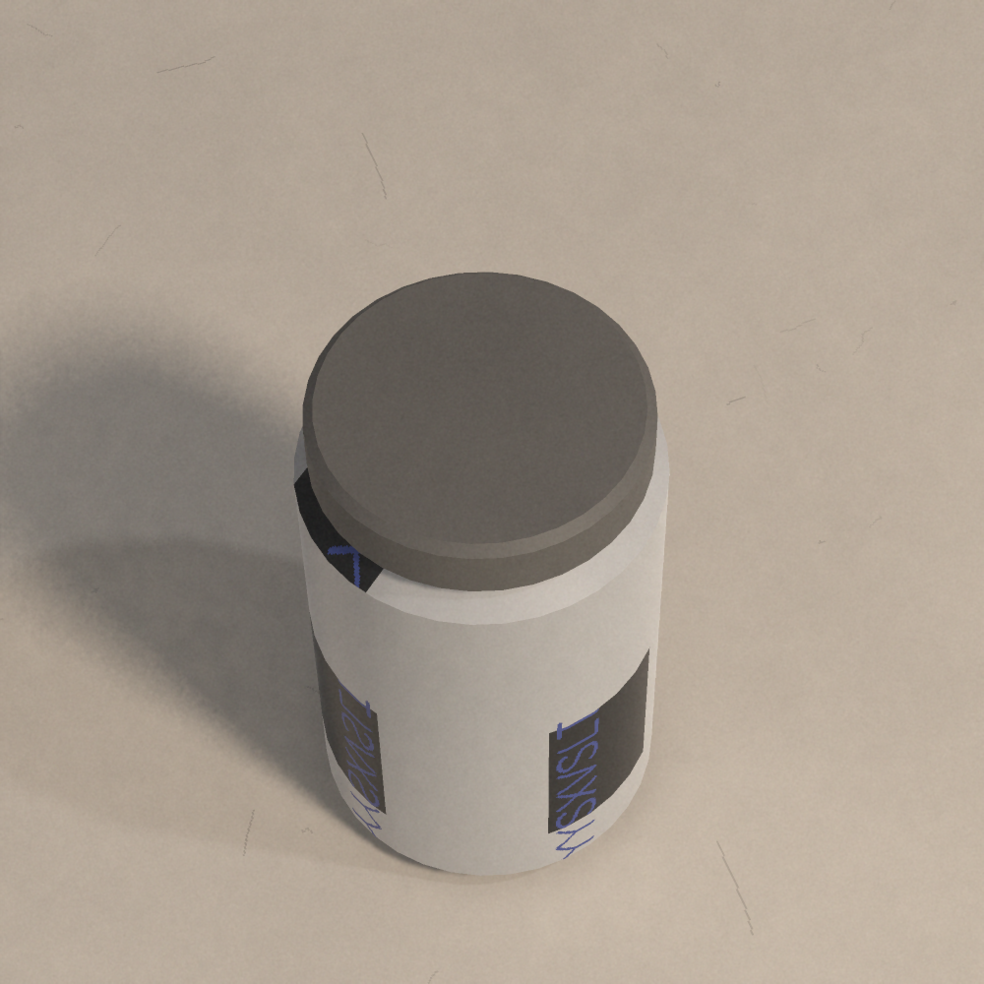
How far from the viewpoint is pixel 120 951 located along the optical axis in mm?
615

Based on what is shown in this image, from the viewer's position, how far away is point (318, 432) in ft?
1.75

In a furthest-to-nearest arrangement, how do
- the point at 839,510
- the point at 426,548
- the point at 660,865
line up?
the point at 839,510, the point at 660,865, the point at 426,548

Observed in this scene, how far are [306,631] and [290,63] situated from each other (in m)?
0.18

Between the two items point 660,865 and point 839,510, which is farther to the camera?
point 839,510

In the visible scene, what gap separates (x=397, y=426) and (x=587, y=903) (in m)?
0.14

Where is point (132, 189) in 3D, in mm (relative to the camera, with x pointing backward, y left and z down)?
(-737, 93, -79)

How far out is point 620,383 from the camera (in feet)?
1.77

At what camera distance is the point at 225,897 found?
0.62m

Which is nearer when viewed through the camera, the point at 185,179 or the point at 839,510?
the point at 839,510

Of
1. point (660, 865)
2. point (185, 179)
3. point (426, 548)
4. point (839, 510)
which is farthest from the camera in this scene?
point (185, 179)

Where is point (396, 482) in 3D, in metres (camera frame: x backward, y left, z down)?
(-0.526, 0.018, -0.002)

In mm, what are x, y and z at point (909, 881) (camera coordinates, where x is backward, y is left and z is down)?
(-622, -92, 85)

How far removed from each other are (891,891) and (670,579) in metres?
0.09

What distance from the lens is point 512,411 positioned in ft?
1.76

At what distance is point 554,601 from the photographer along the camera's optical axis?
53.3cm

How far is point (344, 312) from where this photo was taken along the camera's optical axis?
2.341ft

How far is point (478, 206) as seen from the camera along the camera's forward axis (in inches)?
28.84

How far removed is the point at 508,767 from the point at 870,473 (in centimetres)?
15.0

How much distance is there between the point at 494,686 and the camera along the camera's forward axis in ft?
1.81

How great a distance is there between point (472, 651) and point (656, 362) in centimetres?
18.0

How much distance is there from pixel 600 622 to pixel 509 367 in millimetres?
52
